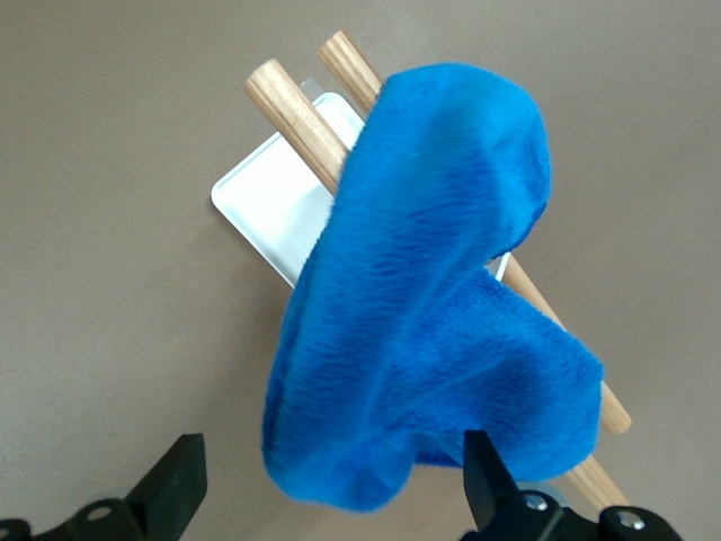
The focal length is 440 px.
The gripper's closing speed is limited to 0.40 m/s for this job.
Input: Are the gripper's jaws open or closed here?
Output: The gripper is open.
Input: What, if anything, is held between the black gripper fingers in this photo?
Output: Nothing is held between the fingers.
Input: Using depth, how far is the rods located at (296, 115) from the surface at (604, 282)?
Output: 297 mm
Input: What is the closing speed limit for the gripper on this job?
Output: 0.40 m/s
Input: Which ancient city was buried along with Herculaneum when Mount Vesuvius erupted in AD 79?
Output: Pompeii
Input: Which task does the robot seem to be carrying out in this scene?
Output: Possibly handling a cloth
